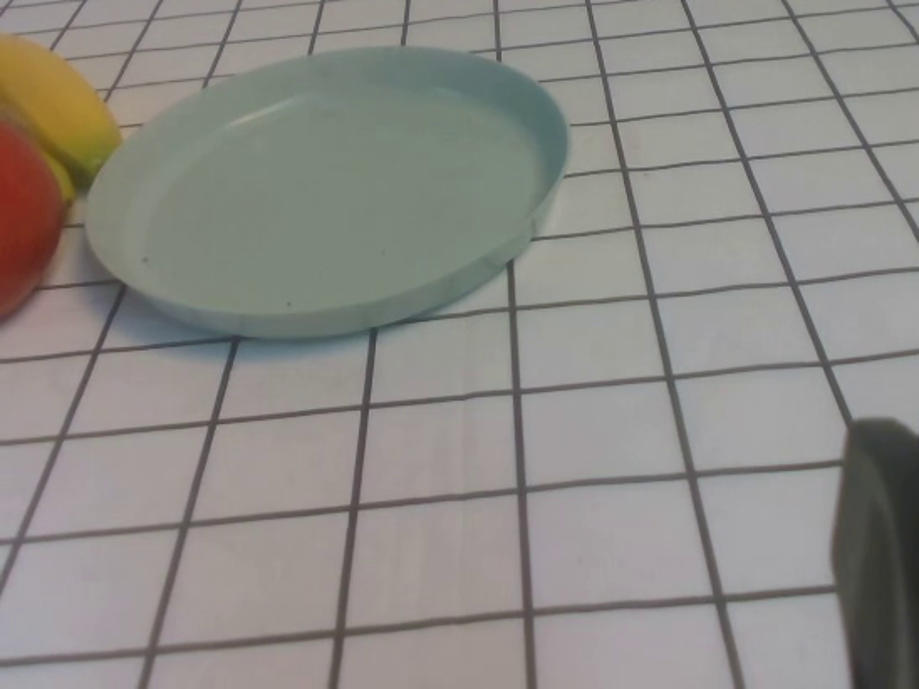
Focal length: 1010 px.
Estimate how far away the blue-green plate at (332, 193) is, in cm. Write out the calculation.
True span ≈ 19.4 cm
Edges: (88, 234), (566, 155)
Apparent span = √((566 - 88)² + (234 - 155)²) = 484 px
Distance = focal length · true span / apparent span = 1010 · 19.4 / 484 = 40.5 cm
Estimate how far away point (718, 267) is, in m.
0.38
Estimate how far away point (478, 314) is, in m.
0.37
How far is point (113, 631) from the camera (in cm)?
28.2
